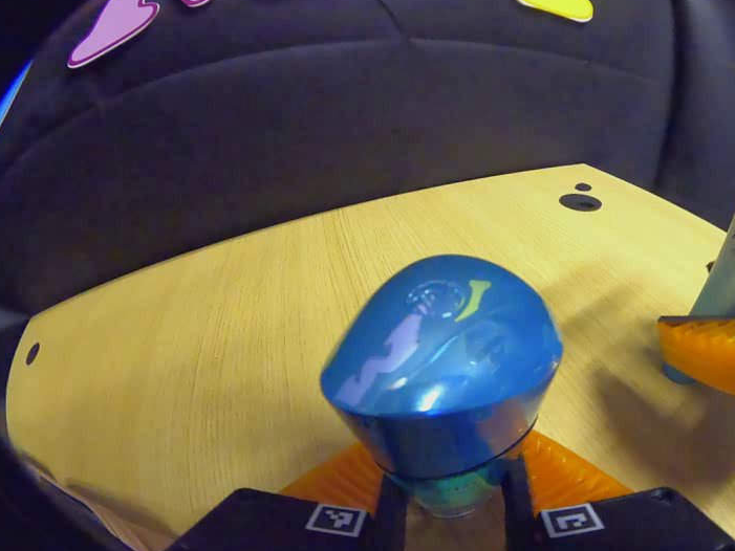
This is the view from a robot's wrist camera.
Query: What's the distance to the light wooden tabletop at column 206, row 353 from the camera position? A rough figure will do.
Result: Approximately 26 centimetres.
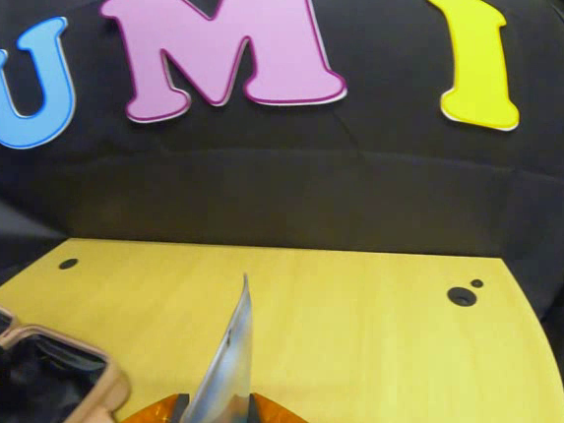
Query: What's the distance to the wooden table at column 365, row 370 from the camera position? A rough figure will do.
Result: Approximately 35 centimetres.
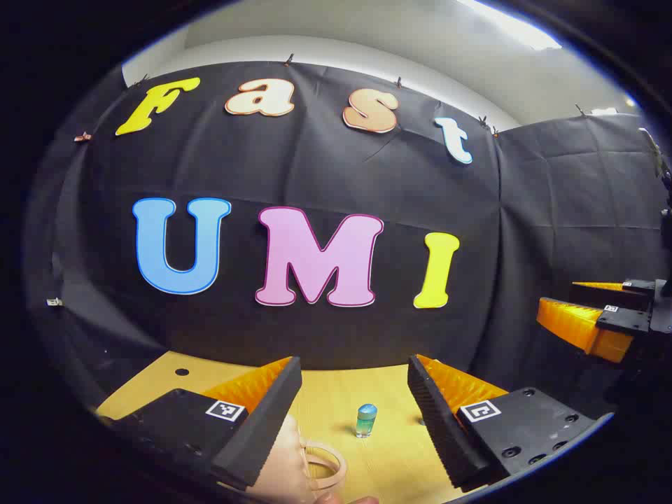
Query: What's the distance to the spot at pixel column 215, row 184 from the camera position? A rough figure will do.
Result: Approximately 57 centimetres.
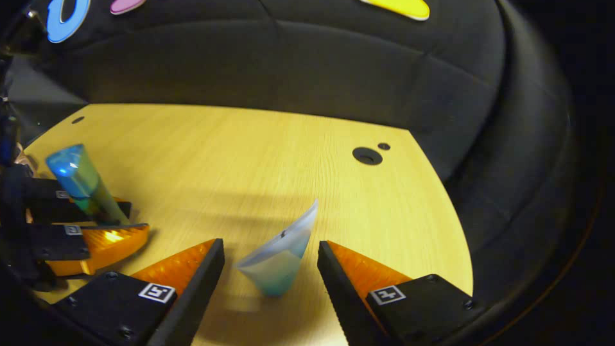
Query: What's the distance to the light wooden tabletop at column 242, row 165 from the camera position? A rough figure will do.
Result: Approximately 30 centimetres.
